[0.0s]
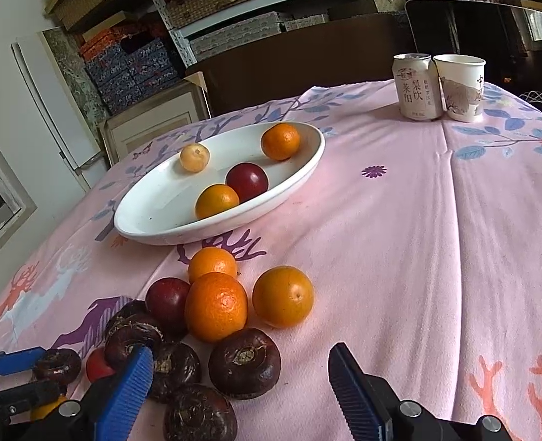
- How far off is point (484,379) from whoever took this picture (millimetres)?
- Roughly 110 mm
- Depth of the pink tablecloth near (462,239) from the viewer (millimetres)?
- Roughly 189 mm
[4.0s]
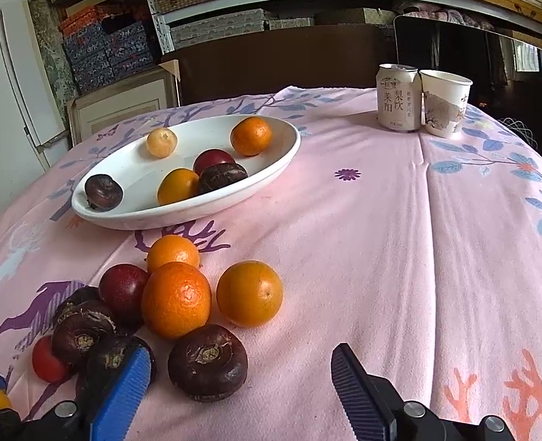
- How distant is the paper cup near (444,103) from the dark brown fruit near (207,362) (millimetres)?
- Roughly 390 mm
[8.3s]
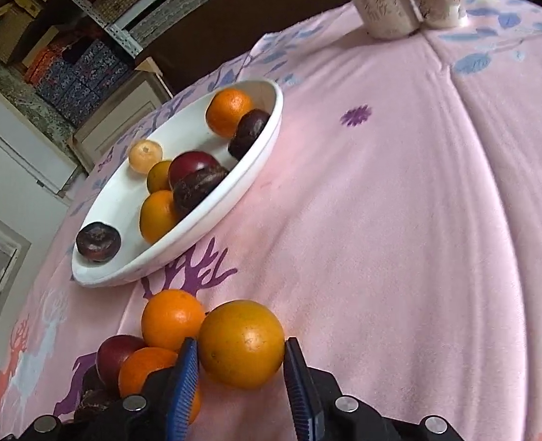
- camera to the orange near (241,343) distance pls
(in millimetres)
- Roughly 106 mm
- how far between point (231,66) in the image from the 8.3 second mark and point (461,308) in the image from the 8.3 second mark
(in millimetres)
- Roughly 490 mm
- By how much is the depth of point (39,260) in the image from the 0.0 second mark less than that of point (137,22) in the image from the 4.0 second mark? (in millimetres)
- 709 mm
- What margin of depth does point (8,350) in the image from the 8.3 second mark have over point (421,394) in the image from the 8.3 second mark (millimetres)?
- Roughly 230 mm
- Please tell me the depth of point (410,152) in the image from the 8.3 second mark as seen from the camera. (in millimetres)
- Roughly 164 mm
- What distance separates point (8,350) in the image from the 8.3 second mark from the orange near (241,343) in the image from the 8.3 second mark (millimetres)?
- Roughly 481 mm
